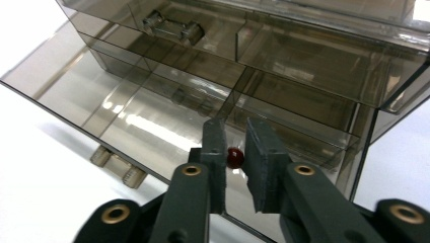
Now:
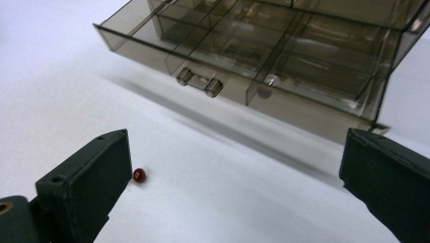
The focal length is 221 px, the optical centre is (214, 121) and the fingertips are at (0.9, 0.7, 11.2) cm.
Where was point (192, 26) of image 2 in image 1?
[130, 65]
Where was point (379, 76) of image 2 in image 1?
[352, 148]
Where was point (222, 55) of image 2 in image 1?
[170, 99]
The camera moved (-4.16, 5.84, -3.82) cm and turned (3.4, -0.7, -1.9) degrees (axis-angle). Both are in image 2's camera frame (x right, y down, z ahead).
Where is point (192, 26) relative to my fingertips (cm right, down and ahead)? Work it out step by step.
In image 1: (130, 65)
Lens distortion: small
Corrected for the turn = (130, 65) rotated by (-3.4, 0.7, 1.9) degrees = (136, 76)
Shift in x = 136 - 192 = -56 px
Pixels from centre = 136 - 214 = -78 px
Depth = (focal length × move right - pixels from centre × move ahead) / shift = (221 × (-4.16) - (-78) × (-3.82)) / (-56) = (-919.36 - 297.96) / (-56) = -1217.32 / (-56) = 21.7 cm
Right of the camera = (x - centre x) × depth / focal length = (192 - 214) × 21.7 / 221 = -2.2 cm
Down from the camera = (y - centre y) × depth / focal length = (26 - 121) × 21.7 / 221 = -9.3 cm
Offset = (right, down, depth) - fingertips = (-2.2, -9.3, 21.7) - (0.9, 0.7, 11.2) = (-3.1, -10.0, 10.5) cm
Between the fingers? no
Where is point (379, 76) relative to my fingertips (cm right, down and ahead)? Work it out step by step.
In image 1: (352, 148)
Lens distortion: small
Corrected for the turn = (352, 148) rotated by (-3.4, 0.7, 1.9) degrees = (356, 166)
Shift in y = 166 - 76 = 90 px
Pixels from centre = 166 - 121 = 45 px
Depth = (focal length × move down - pixels from centre × move ahead) / shift = (221 × 5.84 - 45 × (-3.82)) / 90 = (1290.64 - (-171.9)) / 90 = 1462.54 / 90 = 16.3 cm
Right of the camera = (x - centre x) × depth / focal length = (379 - 214) × 16.3 / 221 = 12.2 cm
Down from the camera = (y - centre y) × depth / focal length = (76 - 121) × 16.3 / 221 = -3.3 cm
Offset = (right, down, depth) - fingertips = (12.2, -3.3, 16.3) - (0.9, 0.7, 11.2) = (11.3, -4.0, 5.1) cm
Between the fingers? no
